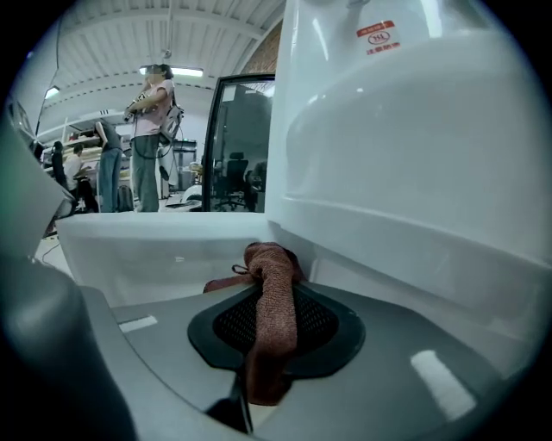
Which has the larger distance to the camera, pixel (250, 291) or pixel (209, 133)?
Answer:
pixel (209, 133)
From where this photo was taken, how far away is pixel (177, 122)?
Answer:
888 mm
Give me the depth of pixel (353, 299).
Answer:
63 mm
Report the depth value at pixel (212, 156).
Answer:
587 mm
